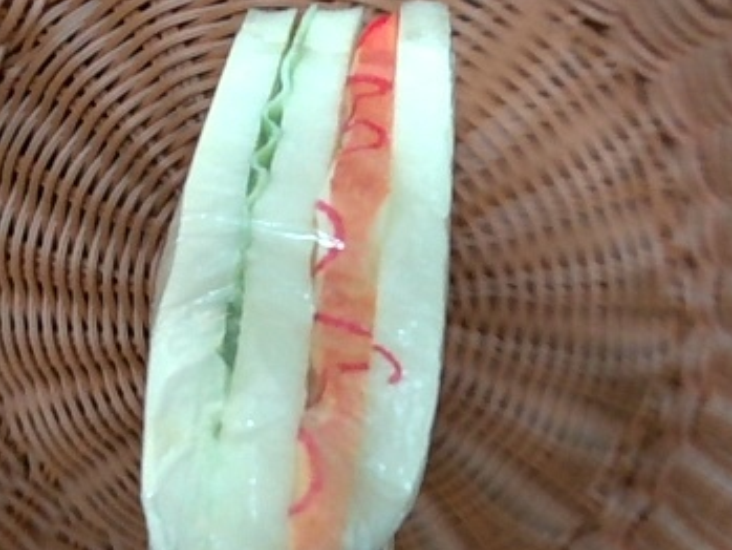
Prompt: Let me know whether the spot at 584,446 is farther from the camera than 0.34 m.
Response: No.

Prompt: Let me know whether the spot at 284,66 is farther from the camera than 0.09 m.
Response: Yes.

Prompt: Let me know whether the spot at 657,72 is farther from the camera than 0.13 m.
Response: Yes.

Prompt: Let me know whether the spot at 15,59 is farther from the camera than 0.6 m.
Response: No.

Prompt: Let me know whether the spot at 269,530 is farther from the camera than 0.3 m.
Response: No.

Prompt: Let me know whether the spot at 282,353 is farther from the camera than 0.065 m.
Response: Yes.

